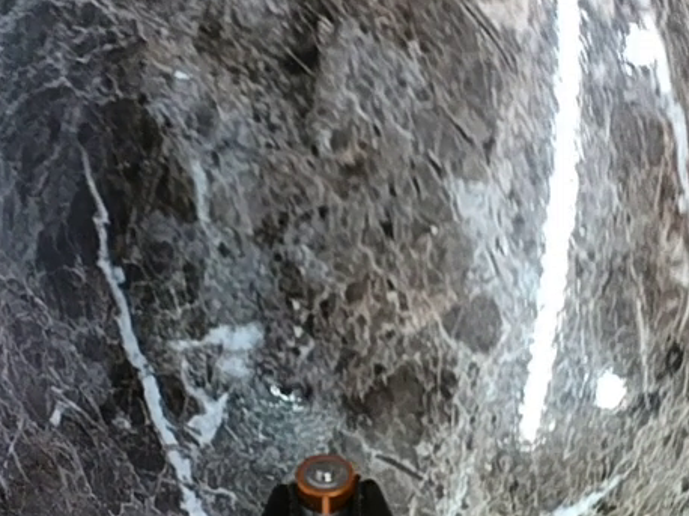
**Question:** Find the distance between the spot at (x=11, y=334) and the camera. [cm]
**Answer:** Approx. 14.6 centimeters

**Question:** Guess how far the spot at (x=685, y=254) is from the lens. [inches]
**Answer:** Approx. 5.2 inches

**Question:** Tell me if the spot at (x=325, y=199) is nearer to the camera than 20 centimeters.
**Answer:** Yes

